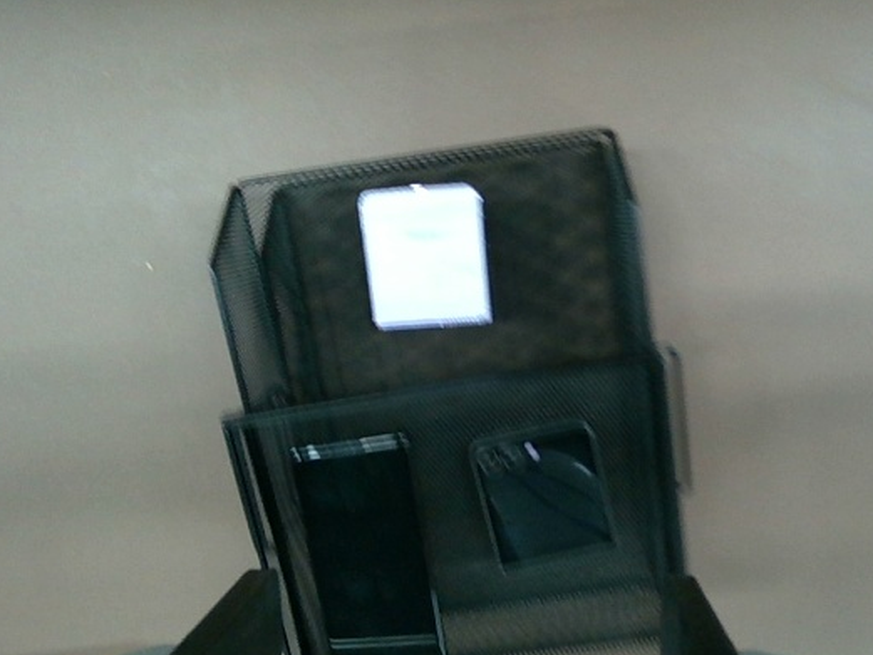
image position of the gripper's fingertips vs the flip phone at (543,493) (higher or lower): Lower.
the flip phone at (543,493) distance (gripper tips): 23.9 cm.
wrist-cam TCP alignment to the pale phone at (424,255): Left: 4.7 cm, up: 9.3 cm.
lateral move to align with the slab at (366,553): Left: 8.3 cm.
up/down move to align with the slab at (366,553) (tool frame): Down: 9.2 cm.
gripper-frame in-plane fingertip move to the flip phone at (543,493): Right: 2.7 cm, down: 5.3 cm.
